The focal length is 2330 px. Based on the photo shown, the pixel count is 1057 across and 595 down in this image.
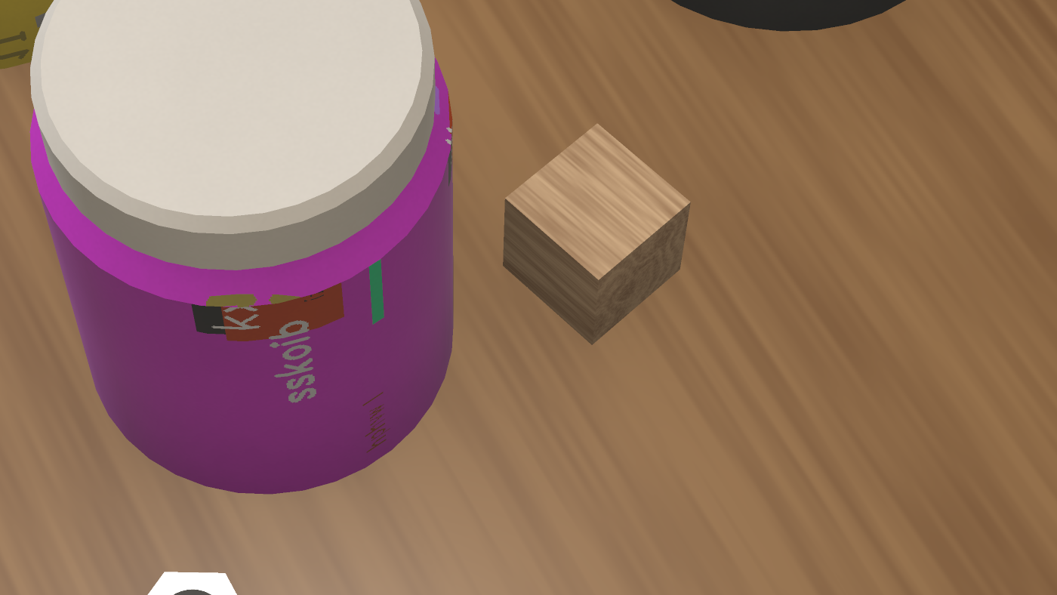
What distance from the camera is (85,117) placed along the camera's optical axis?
373 mm

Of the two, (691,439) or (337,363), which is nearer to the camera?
(337,363)

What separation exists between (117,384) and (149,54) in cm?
7.2

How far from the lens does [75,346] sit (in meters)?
0.462

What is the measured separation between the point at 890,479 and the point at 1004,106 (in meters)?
0.094

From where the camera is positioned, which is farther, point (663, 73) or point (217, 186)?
point (663, 73)

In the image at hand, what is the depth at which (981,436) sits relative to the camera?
0.457 m

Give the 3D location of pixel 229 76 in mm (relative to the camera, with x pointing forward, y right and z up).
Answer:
(378, -48, 36)

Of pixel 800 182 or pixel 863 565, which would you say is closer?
pixel 863 565

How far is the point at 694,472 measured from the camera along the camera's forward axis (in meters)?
0.452

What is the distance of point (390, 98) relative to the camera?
376mm

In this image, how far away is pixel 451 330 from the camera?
450 millimetres

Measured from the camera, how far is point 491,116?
492 millimetres

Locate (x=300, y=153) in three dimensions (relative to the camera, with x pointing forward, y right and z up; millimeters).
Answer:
(371, -36, 23)

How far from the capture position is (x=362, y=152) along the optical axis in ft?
1.217

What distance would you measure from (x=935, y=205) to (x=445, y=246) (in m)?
0.121

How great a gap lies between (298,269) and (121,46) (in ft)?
0.152

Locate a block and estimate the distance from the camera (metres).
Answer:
[594, 232], 0.448 metres
